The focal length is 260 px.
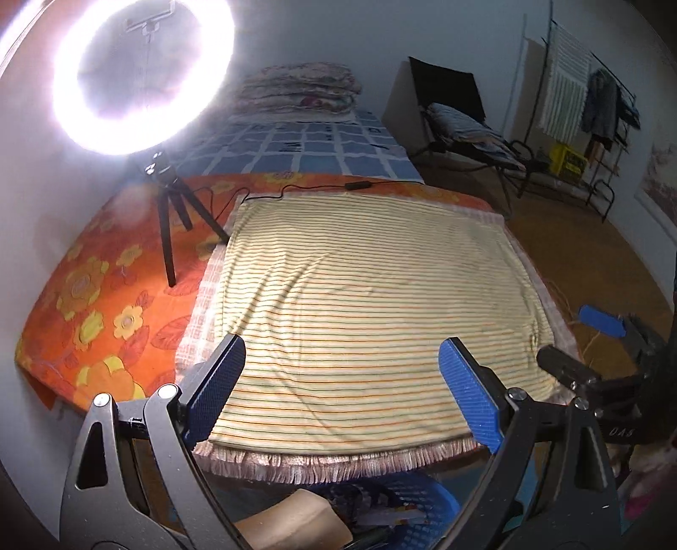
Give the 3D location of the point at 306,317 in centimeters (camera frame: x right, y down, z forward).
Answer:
(-4.3, 6.7, 34.2)

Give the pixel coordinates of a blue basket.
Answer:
[423, 499]

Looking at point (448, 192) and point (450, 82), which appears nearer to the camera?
point (448, 192)

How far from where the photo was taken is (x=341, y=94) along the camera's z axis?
1129 mm

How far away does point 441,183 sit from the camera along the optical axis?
1.518m

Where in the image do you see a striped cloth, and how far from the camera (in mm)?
(360, 317), 350 mm

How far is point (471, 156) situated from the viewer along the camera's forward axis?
1011 millimetres

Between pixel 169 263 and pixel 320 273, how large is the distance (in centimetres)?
24.7

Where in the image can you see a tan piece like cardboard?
(295, 525)

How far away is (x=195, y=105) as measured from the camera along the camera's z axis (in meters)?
0.275

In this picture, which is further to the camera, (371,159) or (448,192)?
(371,159)

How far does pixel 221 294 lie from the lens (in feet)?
1.146

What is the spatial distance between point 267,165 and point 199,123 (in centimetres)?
75.0

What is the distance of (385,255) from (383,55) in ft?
5.584

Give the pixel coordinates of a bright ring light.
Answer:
(143, 71)

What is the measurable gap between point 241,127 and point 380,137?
27.21 inches

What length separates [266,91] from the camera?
1.066 metres

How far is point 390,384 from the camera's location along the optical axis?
285mm

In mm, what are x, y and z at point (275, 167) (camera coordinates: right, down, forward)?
(-197, -309, 752)

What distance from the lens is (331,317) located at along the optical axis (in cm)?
34.6

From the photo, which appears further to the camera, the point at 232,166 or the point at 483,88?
the point at 483,88
